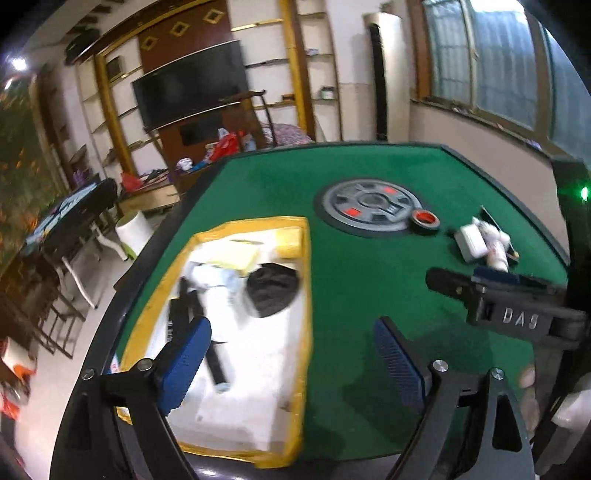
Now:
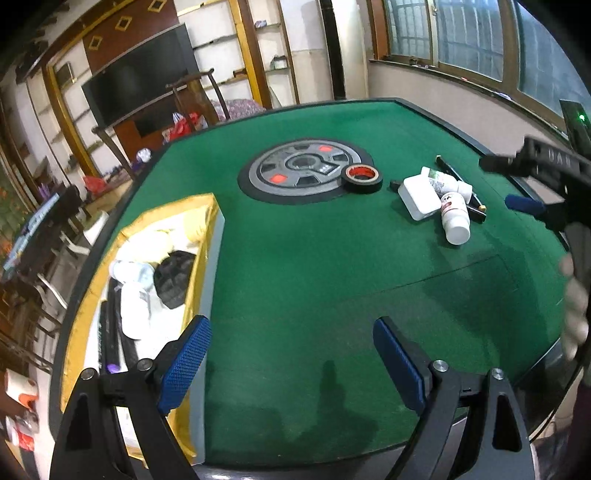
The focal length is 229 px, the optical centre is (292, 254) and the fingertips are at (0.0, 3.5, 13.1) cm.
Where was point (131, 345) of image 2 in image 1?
[214, 347]
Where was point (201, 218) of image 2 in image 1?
[294, 238]
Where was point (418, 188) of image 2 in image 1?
[473, 236]
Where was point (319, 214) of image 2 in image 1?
[392, 249]
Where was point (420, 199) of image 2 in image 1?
[474, 246]
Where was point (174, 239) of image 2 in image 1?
[264, 252]
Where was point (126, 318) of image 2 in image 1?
[213, 321]
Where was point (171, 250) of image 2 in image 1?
[263, 261]
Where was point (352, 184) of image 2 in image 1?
[418, 226]
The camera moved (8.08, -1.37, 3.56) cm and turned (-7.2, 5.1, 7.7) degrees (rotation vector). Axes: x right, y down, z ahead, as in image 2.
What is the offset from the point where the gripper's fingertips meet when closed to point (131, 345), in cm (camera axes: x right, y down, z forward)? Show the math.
Match in image 1: (214, 347)
Lens distortion: too large to triangulate
Depth ≈ 18.1 cm
Right of the camera ≈ -16.8 cm
Down from the camera ≈ 9.5 cm
Offset = (right, down, depth) - fingertips = (-16.8, 9.5, 18.1) - (0.0, 3.5, 13.1) = (-16.8, 6.0, 5.0) cm
Between the fingers? no
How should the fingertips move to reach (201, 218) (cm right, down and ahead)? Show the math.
Match in image 1: (294, 238)
Lens distortion: too large to triangulate
Depth ≈ 25.2 cm
Right of the camera ≈ -10.7 cm
Down from the camera ≈ -4.2 cm
Offset = (right, down, depth) - fingertips = (-10.7, -4.2, 25.2) - (0.0, 3.5, 13.1) = (-10.7, -7.7, 12.1) cm
Between the fingers? no
